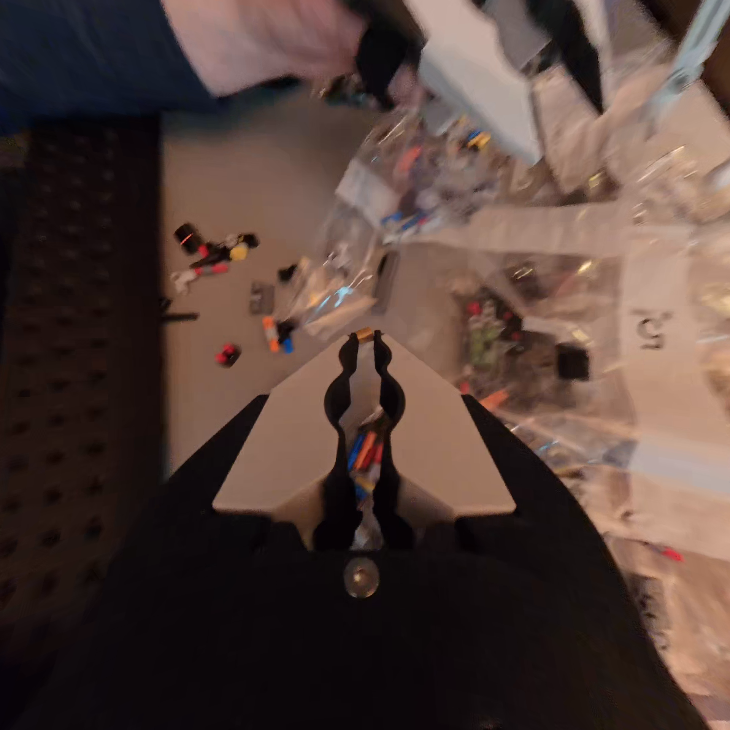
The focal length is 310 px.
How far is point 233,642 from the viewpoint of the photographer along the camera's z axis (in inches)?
1.67

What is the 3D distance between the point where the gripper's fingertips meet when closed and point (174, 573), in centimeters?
11.7

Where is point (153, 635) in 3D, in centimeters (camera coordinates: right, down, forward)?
(-3.0, 3.8, 4.3)

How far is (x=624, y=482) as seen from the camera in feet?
0.544

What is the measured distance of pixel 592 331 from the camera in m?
0.187

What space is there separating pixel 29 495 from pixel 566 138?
0.415m

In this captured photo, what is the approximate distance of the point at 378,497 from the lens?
18.2 centimetres

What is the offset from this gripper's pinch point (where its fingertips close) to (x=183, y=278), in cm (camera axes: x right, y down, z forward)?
(-13.6, -5.0, 7.5)

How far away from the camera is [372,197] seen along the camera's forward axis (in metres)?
0.242

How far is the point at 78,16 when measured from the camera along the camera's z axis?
0.186m

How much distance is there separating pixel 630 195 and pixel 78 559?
424 mm

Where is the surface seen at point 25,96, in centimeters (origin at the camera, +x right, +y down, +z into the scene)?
(-24.8, -19.7, 22.4)

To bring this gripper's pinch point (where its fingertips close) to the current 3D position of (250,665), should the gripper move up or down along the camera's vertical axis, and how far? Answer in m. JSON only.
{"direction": "down", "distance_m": 0.055}

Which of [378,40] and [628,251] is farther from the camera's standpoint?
[628,251]

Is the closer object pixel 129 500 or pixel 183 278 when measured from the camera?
pixel 129 500

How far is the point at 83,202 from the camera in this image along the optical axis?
8.88 inches

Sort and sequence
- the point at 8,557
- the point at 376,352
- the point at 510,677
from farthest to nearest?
1. the point at 8,557
2. the point at 376,352
3. the point at 510,677

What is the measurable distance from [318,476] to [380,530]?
134 millimetres

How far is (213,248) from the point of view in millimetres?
234

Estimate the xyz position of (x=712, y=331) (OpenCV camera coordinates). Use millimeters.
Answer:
(213, -21, 187)

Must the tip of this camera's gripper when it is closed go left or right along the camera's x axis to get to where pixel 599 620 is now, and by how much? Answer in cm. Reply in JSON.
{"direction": "right", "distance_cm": 3.6}

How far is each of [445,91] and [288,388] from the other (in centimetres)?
14.2

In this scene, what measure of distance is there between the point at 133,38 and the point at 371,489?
0.320 m

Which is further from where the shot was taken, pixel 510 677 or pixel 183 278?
pixel 183 278

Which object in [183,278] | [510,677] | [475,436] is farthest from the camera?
[183,278]

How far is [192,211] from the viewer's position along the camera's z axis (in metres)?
0.252

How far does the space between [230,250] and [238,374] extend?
99 millimetres
